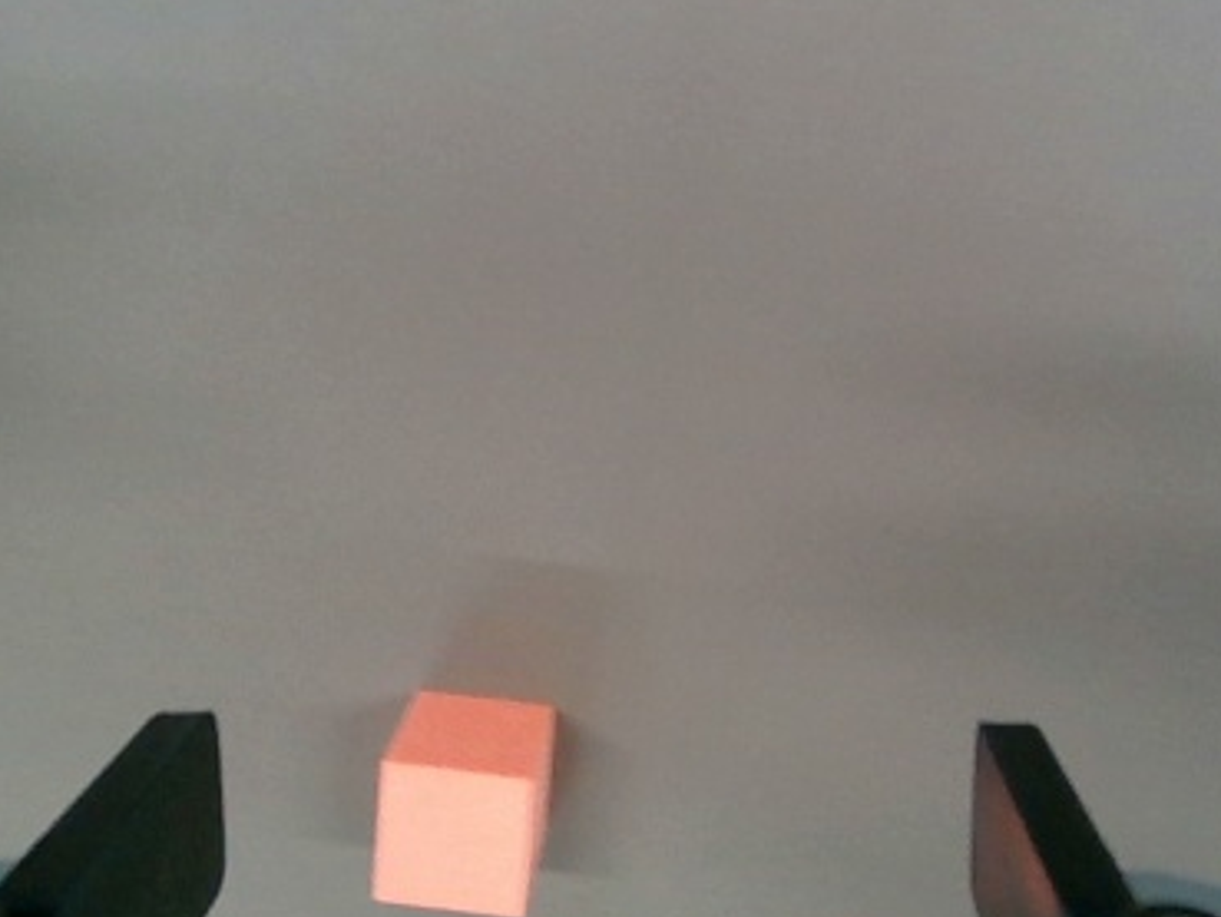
Would a 20 centimetres slot accommodate the orange block at pixel [468, 763] widthwise? Return a boolean. true
Find the depth of the orange block at pixel [468, 763]. 50.9 centimetres
